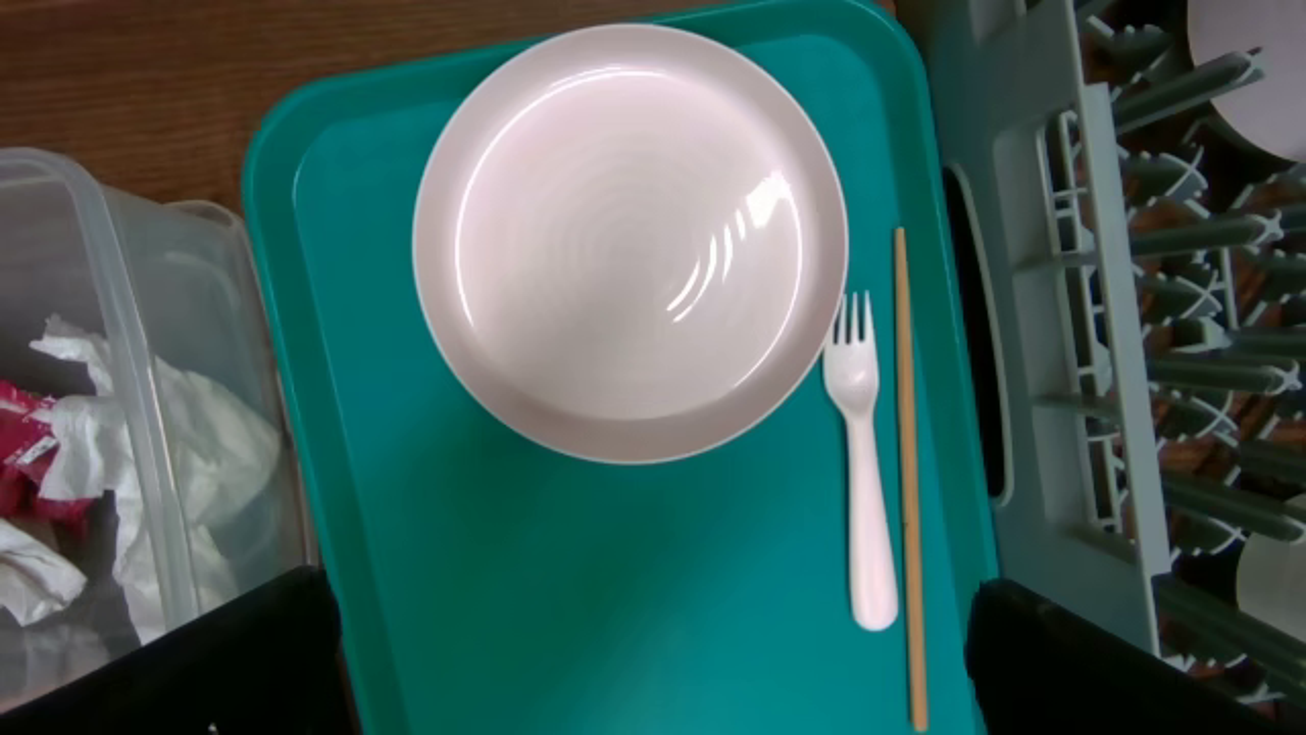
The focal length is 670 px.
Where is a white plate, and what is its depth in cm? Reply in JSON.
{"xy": [633, 223], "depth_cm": 30.2}
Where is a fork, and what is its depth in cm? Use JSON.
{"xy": [849, 364], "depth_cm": 30.7}
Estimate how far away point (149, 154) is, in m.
0.304
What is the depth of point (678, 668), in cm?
32.3
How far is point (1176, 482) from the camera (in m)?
0.284
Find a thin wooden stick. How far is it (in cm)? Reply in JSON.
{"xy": [900, 237], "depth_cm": 30.7}
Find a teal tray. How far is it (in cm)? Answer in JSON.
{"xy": [578, 595], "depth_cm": 31.9}
